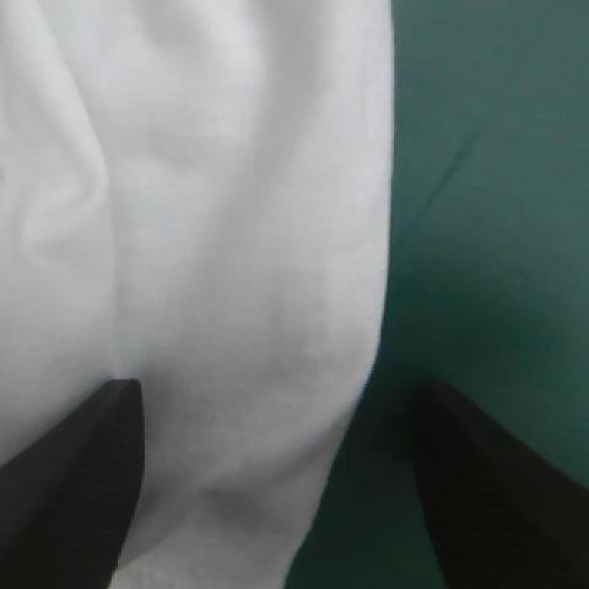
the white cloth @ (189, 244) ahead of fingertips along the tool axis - 1cm.
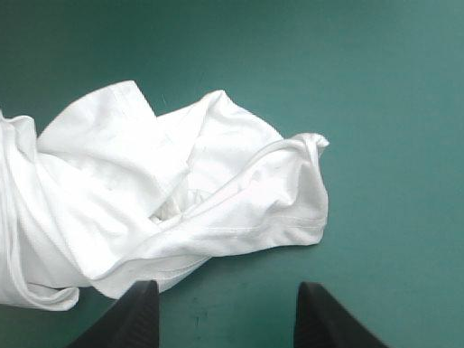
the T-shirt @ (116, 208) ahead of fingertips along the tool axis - 16cm.
